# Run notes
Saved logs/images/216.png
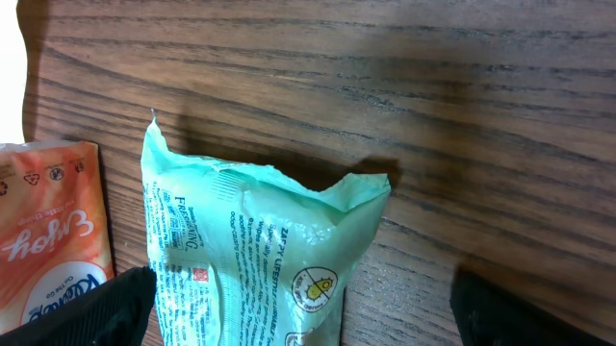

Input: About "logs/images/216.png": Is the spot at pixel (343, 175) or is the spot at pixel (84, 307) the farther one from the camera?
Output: spot at pixel (343, 175)
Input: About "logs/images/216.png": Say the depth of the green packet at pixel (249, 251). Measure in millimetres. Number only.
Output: 85
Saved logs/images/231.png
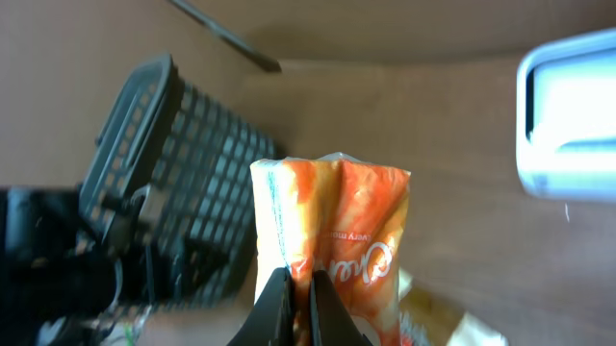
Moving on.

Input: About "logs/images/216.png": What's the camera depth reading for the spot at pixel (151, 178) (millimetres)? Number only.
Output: 95
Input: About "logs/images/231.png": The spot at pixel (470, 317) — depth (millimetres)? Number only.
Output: 324
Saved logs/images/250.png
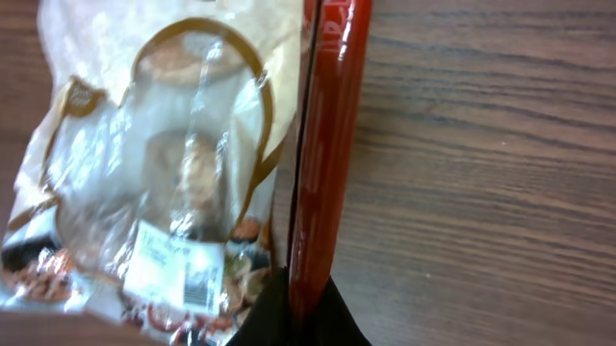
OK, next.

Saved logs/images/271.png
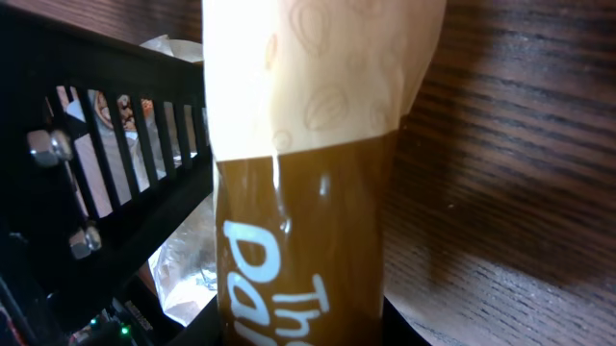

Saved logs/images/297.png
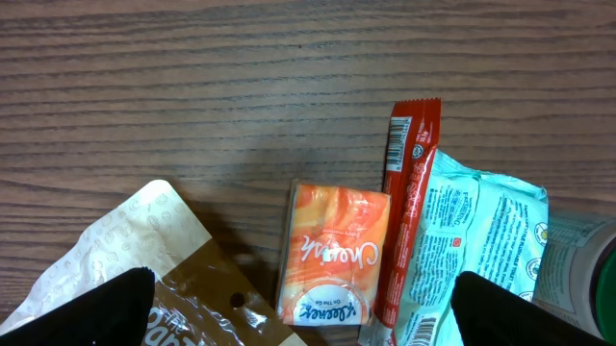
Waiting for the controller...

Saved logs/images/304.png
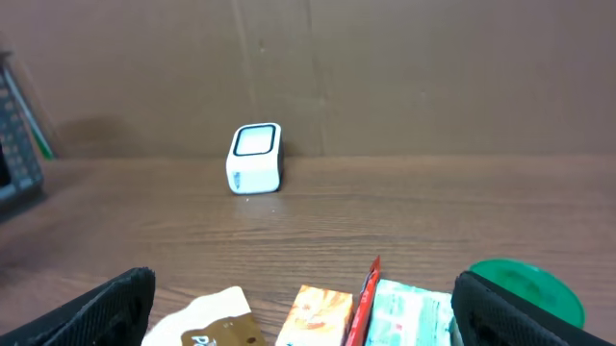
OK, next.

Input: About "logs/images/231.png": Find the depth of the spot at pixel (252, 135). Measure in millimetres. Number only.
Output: 575
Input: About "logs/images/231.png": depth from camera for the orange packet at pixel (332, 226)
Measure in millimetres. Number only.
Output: 101
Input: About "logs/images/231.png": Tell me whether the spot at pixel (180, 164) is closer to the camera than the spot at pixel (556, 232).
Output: No.
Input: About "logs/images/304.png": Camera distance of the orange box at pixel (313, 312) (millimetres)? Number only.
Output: 274
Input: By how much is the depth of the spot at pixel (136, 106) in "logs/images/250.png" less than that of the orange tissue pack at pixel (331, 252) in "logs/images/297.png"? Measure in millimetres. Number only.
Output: 23
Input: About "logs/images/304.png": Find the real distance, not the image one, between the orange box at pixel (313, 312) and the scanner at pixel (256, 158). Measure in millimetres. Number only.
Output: 300
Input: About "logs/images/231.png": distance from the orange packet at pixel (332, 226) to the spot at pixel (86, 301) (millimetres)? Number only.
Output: 309
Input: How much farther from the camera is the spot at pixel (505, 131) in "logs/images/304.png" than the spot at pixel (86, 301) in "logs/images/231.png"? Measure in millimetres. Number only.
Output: 238
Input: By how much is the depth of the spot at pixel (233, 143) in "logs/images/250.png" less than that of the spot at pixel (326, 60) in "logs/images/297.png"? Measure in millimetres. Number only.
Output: 46
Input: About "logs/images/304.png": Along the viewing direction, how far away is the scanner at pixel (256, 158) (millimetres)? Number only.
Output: 520
